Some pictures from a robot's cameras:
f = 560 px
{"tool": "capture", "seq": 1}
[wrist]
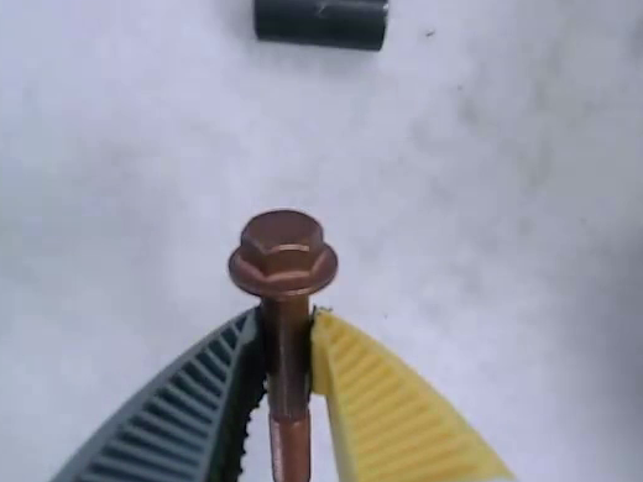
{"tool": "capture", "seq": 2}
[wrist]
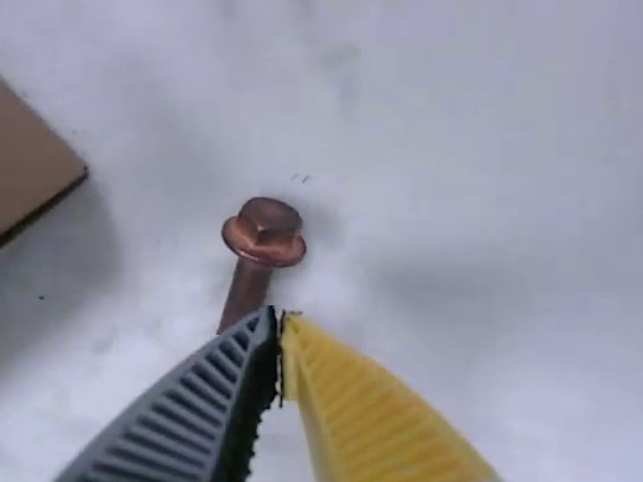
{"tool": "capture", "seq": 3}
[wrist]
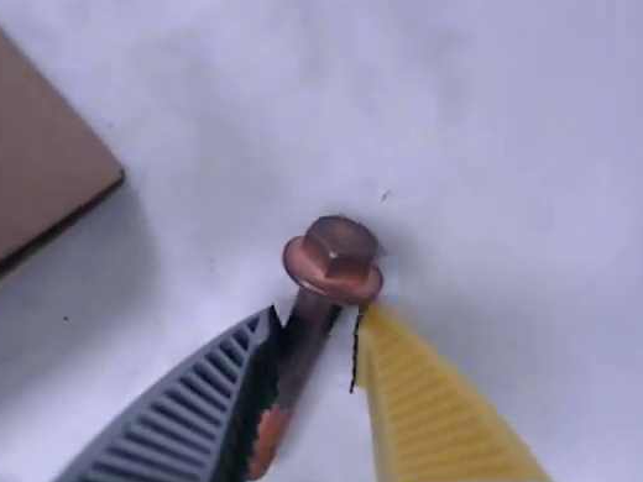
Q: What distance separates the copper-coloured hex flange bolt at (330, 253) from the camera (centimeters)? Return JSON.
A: {"estimate_cm": 10.4}
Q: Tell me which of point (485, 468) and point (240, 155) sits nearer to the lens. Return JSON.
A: {"estimate": "point (485, 468)"}
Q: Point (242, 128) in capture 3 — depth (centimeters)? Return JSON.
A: {"estimate_cm": 11.7}
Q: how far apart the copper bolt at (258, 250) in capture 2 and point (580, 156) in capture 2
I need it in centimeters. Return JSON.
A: {"estimate_cm": 8.2}
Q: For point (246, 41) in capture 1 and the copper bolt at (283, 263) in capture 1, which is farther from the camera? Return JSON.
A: {"estimate": "point (246, 41) in capture 1"}
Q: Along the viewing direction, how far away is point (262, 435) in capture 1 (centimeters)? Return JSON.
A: {"estimate_cm": 22.0}
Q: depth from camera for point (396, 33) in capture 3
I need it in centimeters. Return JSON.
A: {"estimate_cm": 10.5}
